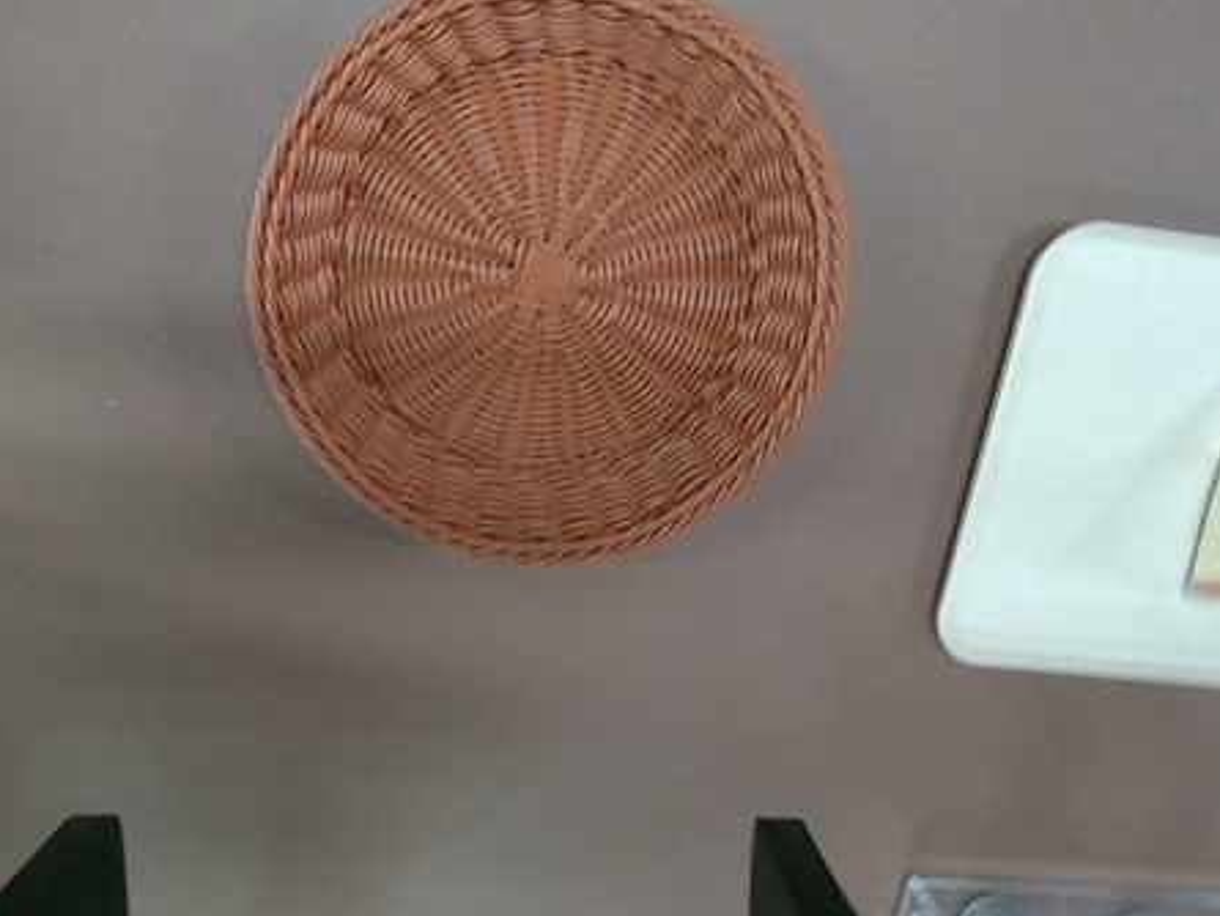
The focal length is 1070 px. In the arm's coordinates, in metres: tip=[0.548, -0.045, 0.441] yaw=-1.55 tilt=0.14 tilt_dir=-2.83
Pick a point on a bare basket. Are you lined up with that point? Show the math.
Bare basket: pixel (544, 259)
Spot straight below the gripper: (464, 354)
Gap right in the picture ≈ 0.043 m
Gap up in the picture ≈ 0.050 m
Picture right, in the arm's axes = (cos(yaw), sin(yaw)) = (cos(-1.55), sin(-1.55)) = (0.021, -1.000)
Picture up, in the arm's axes = (-sin(yaw), cos(yaw)) = (1.000, 0.021)
Move = gap right · picture right + gap up · picture up = 0.043 · (0.021, -1.000) + 0.050 · (1.000, 0.021) = (0.051, -0.042) m
Target = tip + move = (0.548, -0.045) + (0.051, -0.042) = (0.599, -0.087) m
Distance to move = √(0.051² + (-0.042)²) = 0.066 m
Lined up (within 0.02 m)? 0.066 ≥ 0.02, so no
